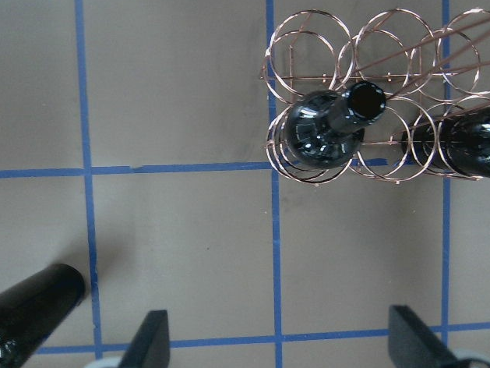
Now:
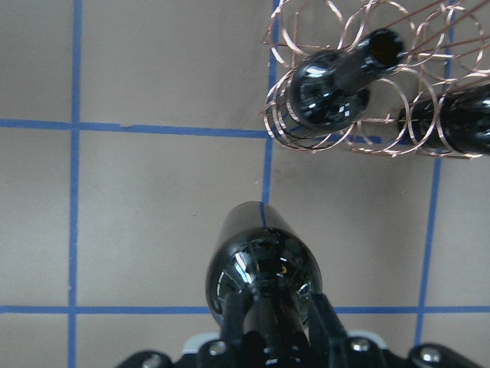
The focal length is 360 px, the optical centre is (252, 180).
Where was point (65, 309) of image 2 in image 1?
[91, 347]
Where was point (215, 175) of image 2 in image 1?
[225, 208]
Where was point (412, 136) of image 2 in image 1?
[416, 159]
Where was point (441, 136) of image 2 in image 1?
[444, 160]
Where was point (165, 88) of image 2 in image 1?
[171, 129]
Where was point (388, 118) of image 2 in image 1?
[391, 141]
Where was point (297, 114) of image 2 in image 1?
[294, 152]
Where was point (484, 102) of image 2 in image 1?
[483, 126]
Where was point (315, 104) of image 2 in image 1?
[310, 145]
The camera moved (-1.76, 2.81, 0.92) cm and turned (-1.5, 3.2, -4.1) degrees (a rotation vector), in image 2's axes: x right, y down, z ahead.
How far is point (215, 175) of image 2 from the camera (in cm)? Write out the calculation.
In image 1: (225, 208)
Lens distortion: small
Corrected for the turn = (225, 208) rotated by (1.5, -3.2, 4.1) degrees = (203, 196)
Parallax in y = 196 - 175 = 21 px
Pixels from centre = 196 - 180 = 16 px
Depth = (focal length × move down - pixels from centre × move ahead) / parallax = (360 × 2.81 - 16 × 0.92) / 21 = (1011.6 - 14.72) / 21 = 996.88 / 21 = 47.5 cm
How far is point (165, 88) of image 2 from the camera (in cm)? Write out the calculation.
In image 1: (171, 129)
Lens distortion: small
Corrected for the turn = (171, 129) rotated by (1.5, -3.2, 4.1) degrees = (153, 112)
Parallax in y = 112 - 88 = 24 px
Pixels from centre = 112 - 180 = -68 px
Depth = (focal length × move down - pixels from centre × move ahead) / parallax = (360 × 2.81 - (-68) × 0.92) / 24 = (1011.6 - (-62.56)) / 24 = 1074.16 / 24 = 44.8 cm
